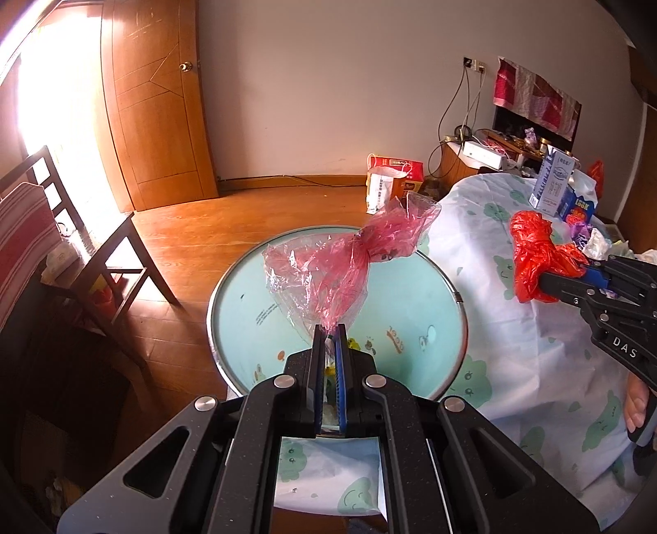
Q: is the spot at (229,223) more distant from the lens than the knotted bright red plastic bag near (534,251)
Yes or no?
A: Yes.
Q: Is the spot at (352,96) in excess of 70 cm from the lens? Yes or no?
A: Yes.
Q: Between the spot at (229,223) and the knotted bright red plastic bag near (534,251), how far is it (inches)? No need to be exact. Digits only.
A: 59
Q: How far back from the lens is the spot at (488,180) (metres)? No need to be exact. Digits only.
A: 0.41
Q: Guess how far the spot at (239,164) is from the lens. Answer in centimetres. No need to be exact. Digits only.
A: 161
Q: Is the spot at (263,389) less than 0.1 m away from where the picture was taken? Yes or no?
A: Yes.
